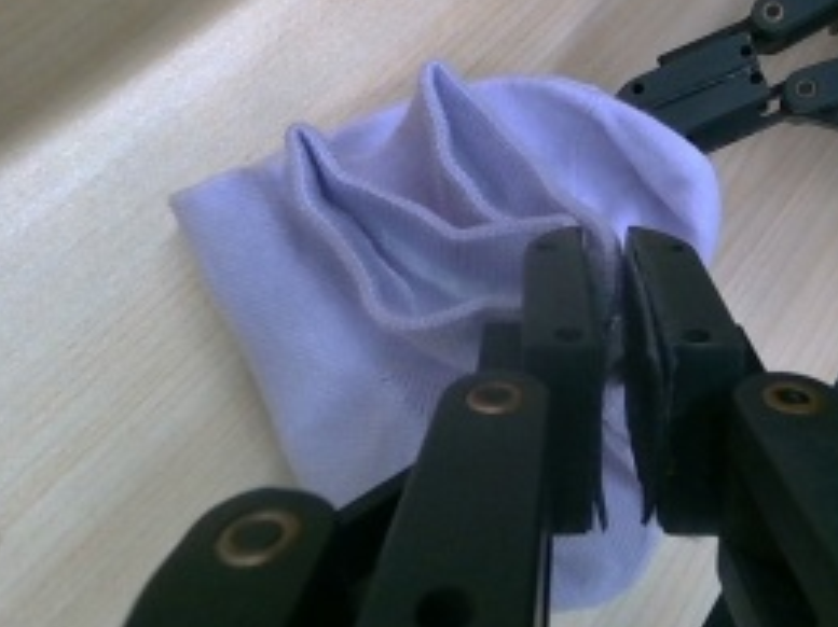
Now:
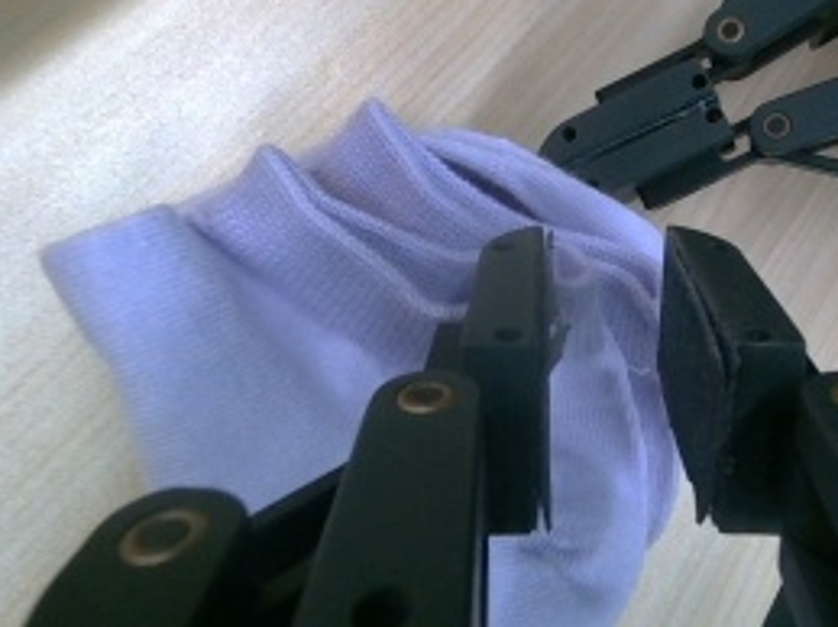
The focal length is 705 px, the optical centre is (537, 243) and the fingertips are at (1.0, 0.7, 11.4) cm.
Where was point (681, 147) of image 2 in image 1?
[728, 102]
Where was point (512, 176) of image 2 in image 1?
[607, 112]
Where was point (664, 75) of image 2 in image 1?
[716, 46]
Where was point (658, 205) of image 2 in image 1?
[706, 149]
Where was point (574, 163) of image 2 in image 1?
[645, 109]
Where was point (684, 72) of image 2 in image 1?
[733, 43]
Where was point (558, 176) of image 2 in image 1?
[641, 114]
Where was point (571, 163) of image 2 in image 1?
[643, 108]
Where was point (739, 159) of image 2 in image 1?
[772, 116]
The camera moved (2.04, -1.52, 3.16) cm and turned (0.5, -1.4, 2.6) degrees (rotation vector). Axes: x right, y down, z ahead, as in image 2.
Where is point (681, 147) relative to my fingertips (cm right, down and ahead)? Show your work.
Same point in image 1: (728, 102)
Lens distortion: small
Corrected for the turn = (728, 102) rotated by (-0.5, 1.4, -2.6) degrees = (740, 98)
Parallax in x = 740 - 681 = 59 px
Pixels from centre = 740 - 537 = 203 px
Depth = (focal length · move right - pixels from centre · move ahead) / parallax = (705 · 2.04 - 203 · 3.16) / 59 = (1438.2 - 641.48) / 59 = 796.72 / 59 = 13.5 cm
Right of the camera = (x - centre x) · depth / focal length = (681 - 537) · 13.5 / 705 = 2.8 cm
Down from the camera = (y - centre y) · depth / focal length = (147 - 243) · 13.5 / 705 = -1.8 cm
From the fingertips = (right, down, depth) - fingertips = (2.8, -1.8, 13.5) - (1.0, 0.7, 11.4) = (1.8, -2.5, 2.1) cm
Between the fingers? no
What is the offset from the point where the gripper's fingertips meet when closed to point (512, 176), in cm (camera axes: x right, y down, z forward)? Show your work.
Same point in image 1: (607, 112)
Lens distortion: small
Corrected for the turn = (607, 112) rotated by (-0.5, 1.4, -2.6) degrees = (618, 115)
Parallax in x = 618 - 512 = 106 px
Pixels from centre = 618 - 537 = 81 px
Depth = (focal length · move right - pixels from centre · move ahead) / parallax = (705 · 2.04 - 81 · 3.16) / 106 = (1438.2 - 255.96) / 106 = 1182.24 / 106 = 11.2 cm
Right of the camera = (x - centre x) · depth / focal length = (512 - 537) · 11.2 / 705 = -0.4 cm
Down from the camera = (y - centre y) · depth / focal length = (176 - 243) · 11.2 / 705 = -1.1 cm
From the fingertips = (right, down, depth) - fingertips = (-0.4, -1.1, 11.2) - (1.0, 0.7, 11.4) = (-1.4, -1.8, -0.2) cm
Between the fingers? maybe
